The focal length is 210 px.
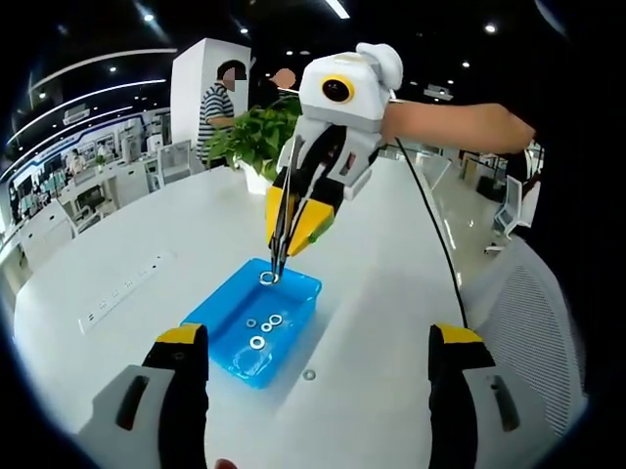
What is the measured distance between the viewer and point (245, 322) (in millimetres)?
266

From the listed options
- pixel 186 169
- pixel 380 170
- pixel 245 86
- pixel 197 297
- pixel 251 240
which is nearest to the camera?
pixel 197 297

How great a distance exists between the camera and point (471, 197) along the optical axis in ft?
11.334

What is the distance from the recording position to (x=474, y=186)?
383.6 cm

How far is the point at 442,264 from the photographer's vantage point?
403mm

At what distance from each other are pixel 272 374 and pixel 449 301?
12.47 inches

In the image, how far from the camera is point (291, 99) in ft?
1.787

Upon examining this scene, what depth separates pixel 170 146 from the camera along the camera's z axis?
1.806 m

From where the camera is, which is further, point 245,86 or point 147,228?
point 245,86

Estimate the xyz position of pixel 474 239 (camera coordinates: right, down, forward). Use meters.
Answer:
(1.971, 0.051, 2.046)

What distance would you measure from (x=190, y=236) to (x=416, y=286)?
52.1cm

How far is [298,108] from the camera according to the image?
0.571 m

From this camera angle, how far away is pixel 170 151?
189.4 cm

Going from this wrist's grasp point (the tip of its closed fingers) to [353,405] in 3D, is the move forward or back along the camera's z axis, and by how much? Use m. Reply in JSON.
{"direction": "forward", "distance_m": 0.057}

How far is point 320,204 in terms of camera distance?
156 mm

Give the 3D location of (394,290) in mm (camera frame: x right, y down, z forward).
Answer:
(136, 97, 338)

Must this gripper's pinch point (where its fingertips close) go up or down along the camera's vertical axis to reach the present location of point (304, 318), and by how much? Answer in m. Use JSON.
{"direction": "down", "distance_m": 0.050}

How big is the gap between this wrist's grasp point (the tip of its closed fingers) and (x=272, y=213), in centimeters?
9.7

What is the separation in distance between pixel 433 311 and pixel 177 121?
3.886 metres

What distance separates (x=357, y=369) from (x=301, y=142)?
26.5 cm

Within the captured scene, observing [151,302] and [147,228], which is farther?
[147,228]

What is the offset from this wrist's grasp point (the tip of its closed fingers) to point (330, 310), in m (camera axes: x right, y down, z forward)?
(0.016, 0.055, 0.186)

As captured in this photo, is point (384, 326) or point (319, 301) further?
point (319, 301)

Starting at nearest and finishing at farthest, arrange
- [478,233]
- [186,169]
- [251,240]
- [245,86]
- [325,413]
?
1. [325,413]
2. [251,240]
3. [186,169]
4. [478,233]
5. [245,86]

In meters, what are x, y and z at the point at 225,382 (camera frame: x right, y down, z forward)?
(-0.111, 0.177, 0.184)

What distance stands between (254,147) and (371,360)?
594 mm

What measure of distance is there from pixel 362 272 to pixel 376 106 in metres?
0.300
